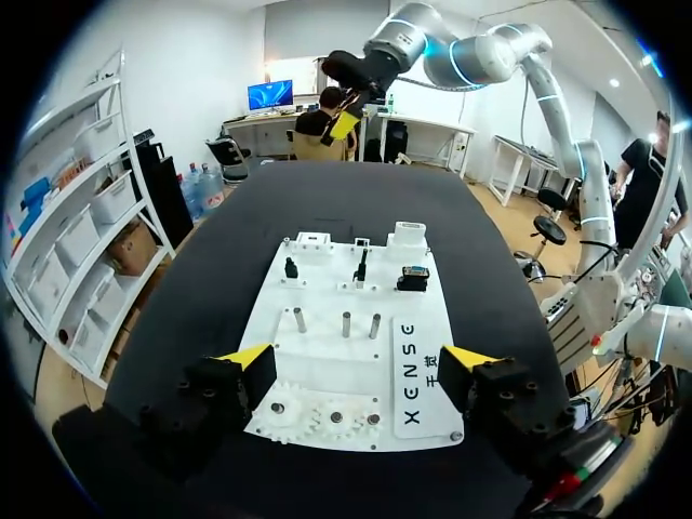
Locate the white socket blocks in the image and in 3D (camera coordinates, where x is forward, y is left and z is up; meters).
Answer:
[410, 231], at (0.327, -0.079, 0.048)

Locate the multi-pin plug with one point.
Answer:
[411,279]

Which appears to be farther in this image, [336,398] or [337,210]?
[337,210]

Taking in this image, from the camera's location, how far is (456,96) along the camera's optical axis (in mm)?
2058

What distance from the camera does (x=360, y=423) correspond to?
17.6 centimetres

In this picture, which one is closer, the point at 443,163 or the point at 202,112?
the point at 202,112

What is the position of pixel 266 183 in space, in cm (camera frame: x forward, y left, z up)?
(59.1, 25.9, 23.4)

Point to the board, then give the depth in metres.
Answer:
(325, 283), 0.315 metres

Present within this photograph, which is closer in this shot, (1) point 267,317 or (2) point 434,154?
(1) point 267,317

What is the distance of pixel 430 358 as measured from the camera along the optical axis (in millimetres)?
234

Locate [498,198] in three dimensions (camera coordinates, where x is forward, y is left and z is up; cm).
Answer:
(232.3, -175.1, 81.2)

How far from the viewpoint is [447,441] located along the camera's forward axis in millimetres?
163

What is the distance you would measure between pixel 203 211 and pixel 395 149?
221.5cm

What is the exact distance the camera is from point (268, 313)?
27.3 centimetres

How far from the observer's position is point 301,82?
2525 mm

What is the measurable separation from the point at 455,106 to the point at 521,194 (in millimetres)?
1653

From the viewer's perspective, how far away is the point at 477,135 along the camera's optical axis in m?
2.257

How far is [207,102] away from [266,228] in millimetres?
2526

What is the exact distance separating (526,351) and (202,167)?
2.356 meters

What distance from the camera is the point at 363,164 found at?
2.385 ft
